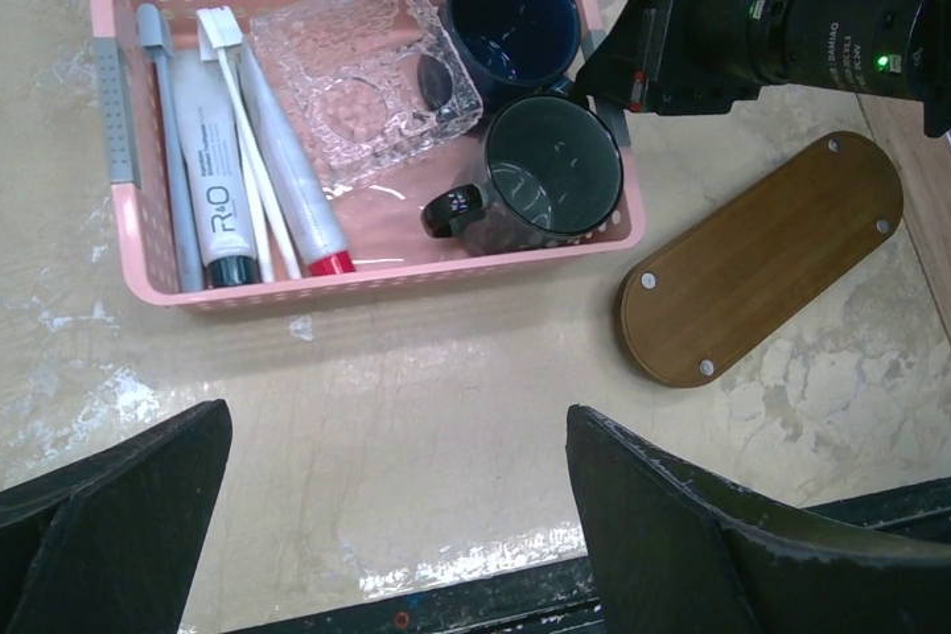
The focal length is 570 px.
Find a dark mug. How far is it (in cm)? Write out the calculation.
Pixel: (531, 198)
Endpoints: (479, 149), (588, 232)
Apparent size = sqrt((588 - 479)**2 + (232 - 149)**2) = 137 px
Actual size ~ 8.0 cm
Depth = focal length * actual size / apparent size = 570 * 8.0 / 137 = 33.3 cm
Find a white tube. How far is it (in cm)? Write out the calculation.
Pixel: (205, 118)
Endpoints: (188, 171), (240, 162)
Apparent size = sqrt((240 - 188)**2 + (171 - 162)**2) = 53 px
Actual size ~ 3.1 cm
Depth = focal length * actual size / apparent size = 570 * 3.1 / 53 = 33.3 cm
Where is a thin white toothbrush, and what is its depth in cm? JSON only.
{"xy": [221, 33], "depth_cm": 35.7}
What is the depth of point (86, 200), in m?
0.36
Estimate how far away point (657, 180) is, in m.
0.46
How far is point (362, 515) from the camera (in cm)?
36.9
